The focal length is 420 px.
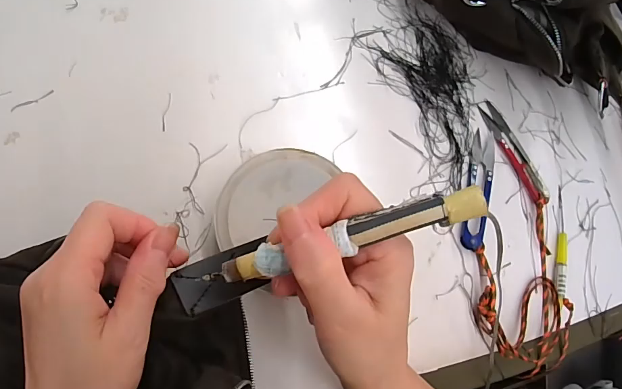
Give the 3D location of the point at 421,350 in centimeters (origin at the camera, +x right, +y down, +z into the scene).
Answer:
(8.5, 10.9, 28.1)

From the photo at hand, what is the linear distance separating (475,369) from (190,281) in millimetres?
231

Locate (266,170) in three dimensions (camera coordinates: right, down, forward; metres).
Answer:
(-0.028, -0.015, 0.258)

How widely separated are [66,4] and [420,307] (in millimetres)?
395

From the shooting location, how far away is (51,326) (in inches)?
5.44

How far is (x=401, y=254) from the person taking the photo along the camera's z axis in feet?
0.63

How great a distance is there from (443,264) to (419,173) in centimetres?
7.1

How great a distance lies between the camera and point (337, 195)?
0.621 ft

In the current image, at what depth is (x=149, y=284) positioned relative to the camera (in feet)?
0.56

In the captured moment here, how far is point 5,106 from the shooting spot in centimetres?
27.7

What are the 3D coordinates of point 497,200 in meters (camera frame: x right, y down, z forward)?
(0.158, 0.002, 0.323)

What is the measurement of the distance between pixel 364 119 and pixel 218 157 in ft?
0.38

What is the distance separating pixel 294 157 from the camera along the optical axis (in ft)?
0.87

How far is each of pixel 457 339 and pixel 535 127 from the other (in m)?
0.21

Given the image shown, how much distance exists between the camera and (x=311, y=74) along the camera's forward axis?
32.5cm

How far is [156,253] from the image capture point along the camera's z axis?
0.18 metres

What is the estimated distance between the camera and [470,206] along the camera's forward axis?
176 millimetres
